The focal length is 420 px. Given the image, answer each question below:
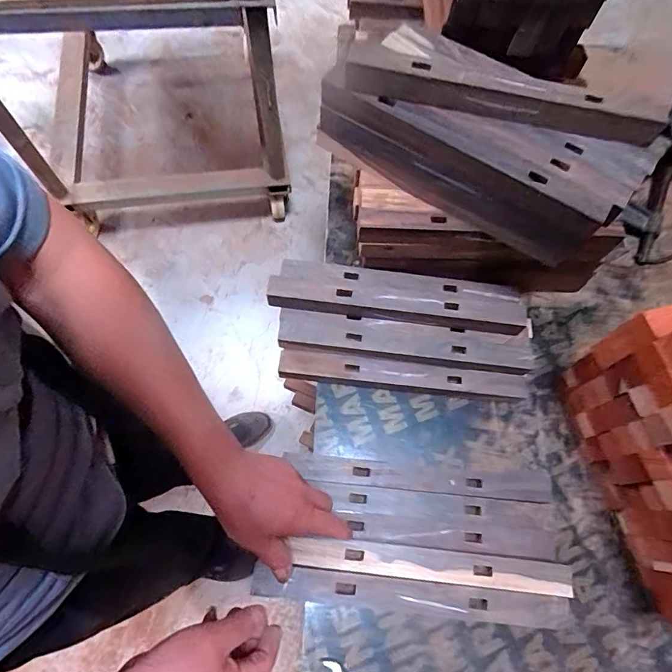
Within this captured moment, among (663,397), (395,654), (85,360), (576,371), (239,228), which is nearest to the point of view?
(85,360)

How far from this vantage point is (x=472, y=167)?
0.428 metres

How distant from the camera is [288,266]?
0.571 m

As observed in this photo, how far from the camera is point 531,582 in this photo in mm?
430

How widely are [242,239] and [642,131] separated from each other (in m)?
1.263

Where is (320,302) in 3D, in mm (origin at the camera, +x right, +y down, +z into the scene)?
(-18, -42, 524)

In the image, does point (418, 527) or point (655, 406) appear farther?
point (418, 527)

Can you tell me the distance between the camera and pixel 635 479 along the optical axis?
0.447m

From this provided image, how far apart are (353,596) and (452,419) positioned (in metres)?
0.248

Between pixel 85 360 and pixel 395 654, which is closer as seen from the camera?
pixel 85 360

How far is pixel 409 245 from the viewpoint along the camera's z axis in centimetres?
52.3

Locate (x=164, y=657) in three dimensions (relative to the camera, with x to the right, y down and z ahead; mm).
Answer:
(-131, 246, 318)

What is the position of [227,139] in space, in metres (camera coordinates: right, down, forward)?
(-0.444, -0.809, 1.758)

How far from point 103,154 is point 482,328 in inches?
65.88

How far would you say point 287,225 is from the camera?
1.553 metres

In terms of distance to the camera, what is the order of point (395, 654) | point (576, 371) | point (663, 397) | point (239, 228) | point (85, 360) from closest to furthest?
point (85, 360)
point (663, 397)
point (395, 654)
point (576, 371)
point (239, 228)

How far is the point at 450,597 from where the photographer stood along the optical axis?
1.384ft

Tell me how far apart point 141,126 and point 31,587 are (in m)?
1.757

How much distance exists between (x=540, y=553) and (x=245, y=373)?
1.030 metres

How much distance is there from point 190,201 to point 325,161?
0.519 m

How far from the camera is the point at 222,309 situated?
1.436m

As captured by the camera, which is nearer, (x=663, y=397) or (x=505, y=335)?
(x=663, y=397)

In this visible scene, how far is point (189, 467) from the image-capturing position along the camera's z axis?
0.368m
